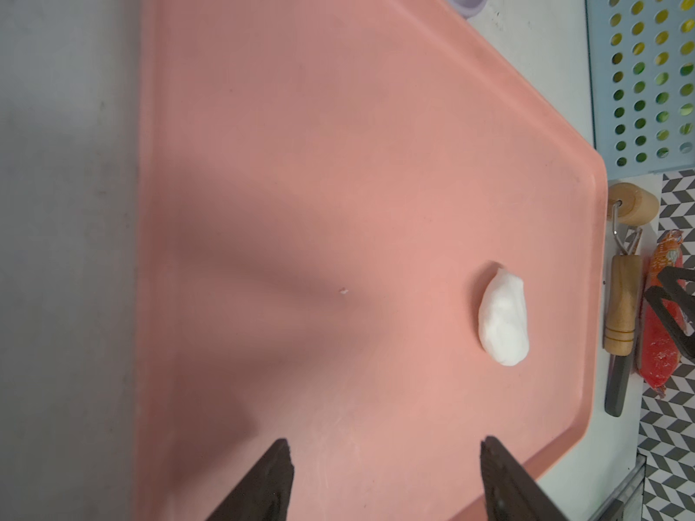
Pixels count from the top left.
Operator: ok so pixel [385, 132] and pixel [574, 412], which one is further away from the camera in this shot
Robot: pixel [574, 412]
Operator: Does pixel [490, 268] appear deeper in the image than pixel [527, 497]? Answer yes or no.
Robot: yes
Operator: Along the viewing direction, how far away is pixel [121, 154] in mm?
Robot: around 91 mm
Operator: Estimate depth: pixel [450, 200]. Use mm.
Robot: around 168 mm
Operator: If I'm looking through this camera, how far away is pixel [438, 87] in mm?
Robot: around 162 mm
Operator: distance from pixel [574, 412] to pixel [438, 87] in mm?
Robot: around 326 mm
